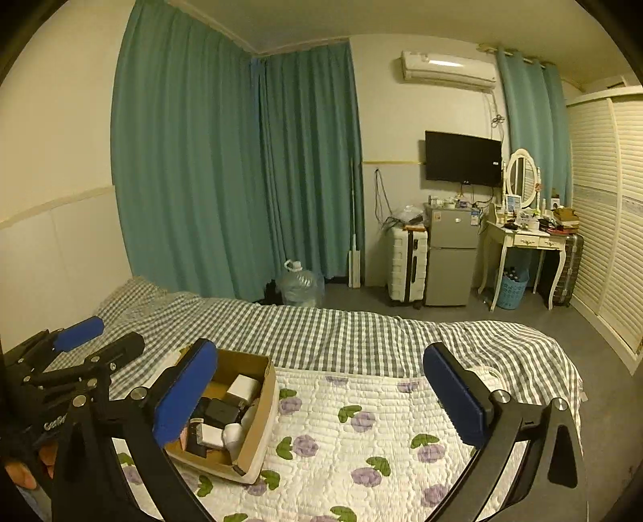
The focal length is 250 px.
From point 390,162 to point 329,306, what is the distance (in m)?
1.34

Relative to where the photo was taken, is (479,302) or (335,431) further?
(479,302)

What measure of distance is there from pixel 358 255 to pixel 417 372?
1.86 m

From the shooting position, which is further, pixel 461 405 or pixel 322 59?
pixel 322 59

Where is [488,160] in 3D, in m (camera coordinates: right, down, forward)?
(1.424, -0.928, 1.593)

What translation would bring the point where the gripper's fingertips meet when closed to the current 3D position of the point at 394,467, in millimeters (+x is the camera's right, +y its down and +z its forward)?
(116, 278, 158)

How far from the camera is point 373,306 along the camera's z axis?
2024 mm

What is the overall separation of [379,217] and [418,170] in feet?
1.79

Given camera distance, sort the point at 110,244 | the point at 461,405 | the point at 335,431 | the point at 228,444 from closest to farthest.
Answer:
1. the point at 461,405
2. the point at 228,444
3. the point at 335,431
4. the point at 110,244

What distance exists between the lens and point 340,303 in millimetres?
2139

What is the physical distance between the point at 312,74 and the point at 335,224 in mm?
1475

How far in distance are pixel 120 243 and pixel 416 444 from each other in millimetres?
1197

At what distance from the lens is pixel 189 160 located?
122.0 cm

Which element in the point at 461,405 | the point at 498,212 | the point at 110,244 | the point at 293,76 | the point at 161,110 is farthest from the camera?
the point at 293,76

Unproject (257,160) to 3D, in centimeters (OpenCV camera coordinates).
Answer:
(-57.7, -100.2, 206.2)

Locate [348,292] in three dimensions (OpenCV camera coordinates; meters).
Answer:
(0.259, 0.211, 2.296)

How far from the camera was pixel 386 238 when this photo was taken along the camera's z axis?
7.066 feet

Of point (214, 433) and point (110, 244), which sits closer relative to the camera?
point (214, 433)

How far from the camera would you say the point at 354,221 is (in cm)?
222.4

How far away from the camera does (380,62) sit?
1570 millimetres

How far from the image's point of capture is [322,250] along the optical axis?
2.38 meters

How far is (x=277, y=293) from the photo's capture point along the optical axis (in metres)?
2.17

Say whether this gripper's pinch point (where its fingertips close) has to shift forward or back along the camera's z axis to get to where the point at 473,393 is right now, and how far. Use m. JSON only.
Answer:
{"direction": "back", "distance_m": 0.065}

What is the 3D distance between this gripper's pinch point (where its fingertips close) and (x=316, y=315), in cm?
52.2

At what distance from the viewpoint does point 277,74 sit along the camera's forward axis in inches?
70.77

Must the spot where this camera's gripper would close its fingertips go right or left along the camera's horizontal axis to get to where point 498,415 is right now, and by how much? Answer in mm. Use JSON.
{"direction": "right", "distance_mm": 54}

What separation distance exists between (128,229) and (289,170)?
5.229 feet
